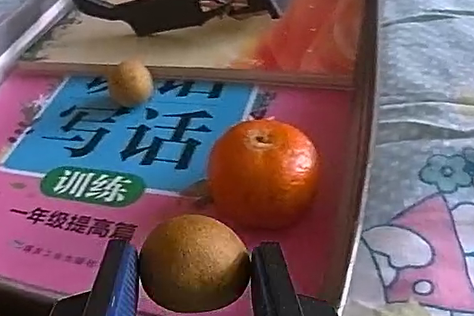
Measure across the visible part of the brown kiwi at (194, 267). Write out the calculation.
Real size ~ 2.4 cm
Edges: (194, 213), (194, 313)
Size in the image = 313 - 213 = 100 px
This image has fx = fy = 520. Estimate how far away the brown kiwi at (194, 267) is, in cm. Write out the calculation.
Distance = focal length * real size / size in the image = 520 * 2.4 / 100 = 12.5 cm
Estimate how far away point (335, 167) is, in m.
0.206
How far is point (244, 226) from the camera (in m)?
0.186
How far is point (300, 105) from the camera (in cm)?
24.3
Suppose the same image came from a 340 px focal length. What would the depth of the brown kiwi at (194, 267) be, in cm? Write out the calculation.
Distance = focal length * real size / size in the image = 340 * 2.4 / 100 = 8.2 cm
